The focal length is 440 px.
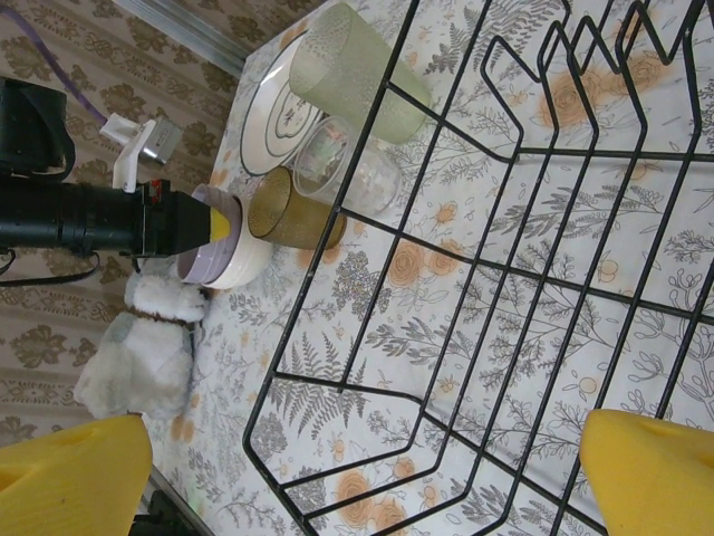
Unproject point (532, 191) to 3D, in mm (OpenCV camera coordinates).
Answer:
(118, -52, 297)

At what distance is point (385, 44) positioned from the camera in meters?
0.356

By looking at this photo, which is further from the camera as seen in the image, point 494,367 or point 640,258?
point 494,367

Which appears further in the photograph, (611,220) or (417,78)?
(417,78)

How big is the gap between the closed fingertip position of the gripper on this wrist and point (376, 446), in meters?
0.270

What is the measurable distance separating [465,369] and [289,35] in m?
0.618

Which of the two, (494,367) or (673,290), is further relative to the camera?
(494,367)

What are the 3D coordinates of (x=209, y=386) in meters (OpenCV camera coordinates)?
(-0.197, 0.155, 0.566)

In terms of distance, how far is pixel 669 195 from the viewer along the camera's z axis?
0.241 m

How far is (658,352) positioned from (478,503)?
0.459ft

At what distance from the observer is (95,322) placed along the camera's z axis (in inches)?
28.49

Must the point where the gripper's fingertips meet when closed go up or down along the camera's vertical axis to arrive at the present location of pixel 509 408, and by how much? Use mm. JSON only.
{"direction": "down", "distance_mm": 53}

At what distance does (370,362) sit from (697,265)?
237 mm

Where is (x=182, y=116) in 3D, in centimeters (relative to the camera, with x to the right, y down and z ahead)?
(-33.4, -28.3, 81.3)

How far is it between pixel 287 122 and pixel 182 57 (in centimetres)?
39.8

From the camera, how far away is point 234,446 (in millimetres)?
485

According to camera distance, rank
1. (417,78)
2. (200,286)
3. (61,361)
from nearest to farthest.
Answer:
(417,78) → (200,286) → (61,361)

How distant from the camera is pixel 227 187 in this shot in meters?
0.706

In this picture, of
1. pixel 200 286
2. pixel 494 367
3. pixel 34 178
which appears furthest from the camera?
pixel 200 286

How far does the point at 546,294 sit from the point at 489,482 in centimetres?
12.4

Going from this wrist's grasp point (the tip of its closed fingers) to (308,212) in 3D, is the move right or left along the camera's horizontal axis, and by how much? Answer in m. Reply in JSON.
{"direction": "left", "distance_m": 0.049}

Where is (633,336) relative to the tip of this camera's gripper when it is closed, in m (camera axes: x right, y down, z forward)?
(0.148, 0.002, 0.143)

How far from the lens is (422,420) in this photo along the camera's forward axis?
319 mm

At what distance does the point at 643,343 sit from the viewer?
9.11 inches

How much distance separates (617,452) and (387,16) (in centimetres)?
53.0

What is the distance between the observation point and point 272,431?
443mm

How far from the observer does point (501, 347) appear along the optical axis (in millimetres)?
290
